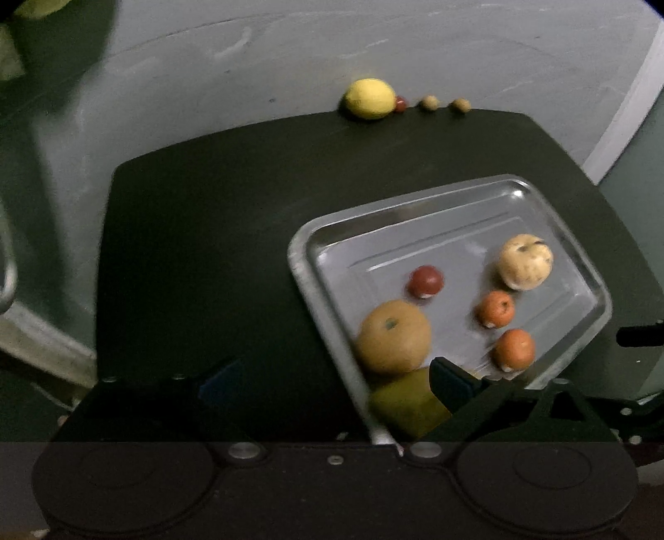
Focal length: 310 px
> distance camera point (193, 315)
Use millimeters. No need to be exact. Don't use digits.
one hundred ninety-eight millimetres
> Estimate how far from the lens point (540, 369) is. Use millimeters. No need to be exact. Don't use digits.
one hundred ninety-nine millimetres
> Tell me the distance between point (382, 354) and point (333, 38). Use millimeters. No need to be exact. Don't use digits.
three hundred fourteen millimetres
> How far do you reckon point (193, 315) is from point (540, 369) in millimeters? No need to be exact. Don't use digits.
two hundred sixty-four millimetres
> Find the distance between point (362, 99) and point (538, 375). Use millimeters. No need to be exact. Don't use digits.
three hundred nineteen millimetres
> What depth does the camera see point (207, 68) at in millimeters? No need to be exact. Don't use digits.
two hundred thirty-six millimetres
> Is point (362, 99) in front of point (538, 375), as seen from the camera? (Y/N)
N
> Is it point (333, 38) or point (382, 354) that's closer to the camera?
point (382, 354)
